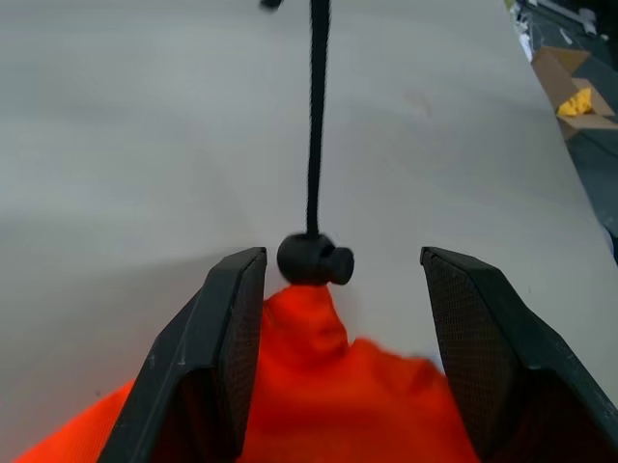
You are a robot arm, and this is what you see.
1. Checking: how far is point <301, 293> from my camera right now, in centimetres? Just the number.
11.0
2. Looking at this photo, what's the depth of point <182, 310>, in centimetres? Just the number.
7.0
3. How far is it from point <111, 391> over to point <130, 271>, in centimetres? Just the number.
3.4
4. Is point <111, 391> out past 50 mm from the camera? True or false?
true
